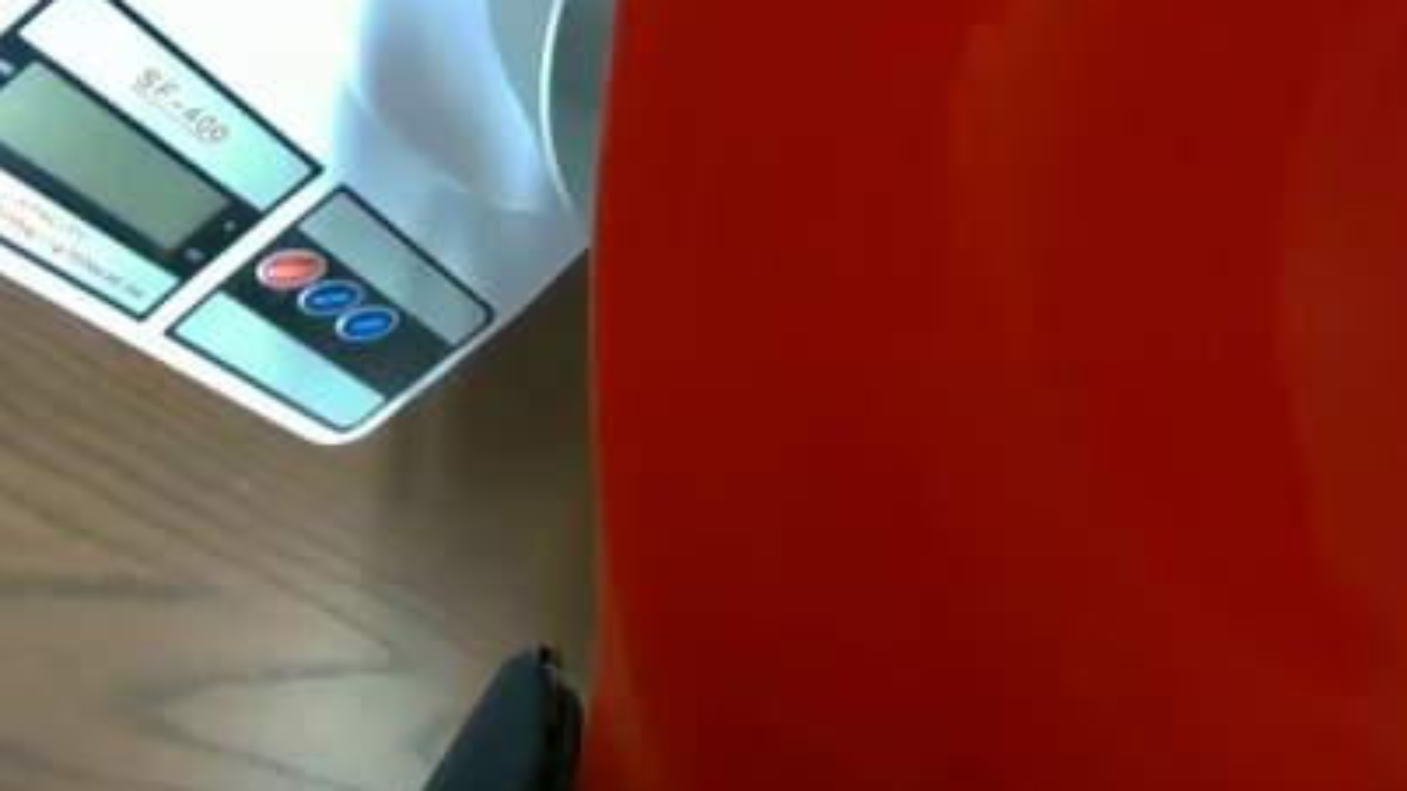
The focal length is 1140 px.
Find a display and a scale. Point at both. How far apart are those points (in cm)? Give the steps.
Display: at (40, 113), depth: about 21.5 cm
Scale: at (236, 120), depth: about 23.5 cm
Difference across the image: about 3.1 cm
Depth difference = 23.5 - 21.5 = 2.0 cm
Straight-line distance = sqrt(difference across the image^2 + depth difference^2) = sqrt(3.1^2 + 2.0^2) = 3.7 cm
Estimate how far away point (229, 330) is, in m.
0.273
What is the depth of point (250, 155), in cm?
24.2
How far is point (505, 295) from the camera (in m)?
0.309
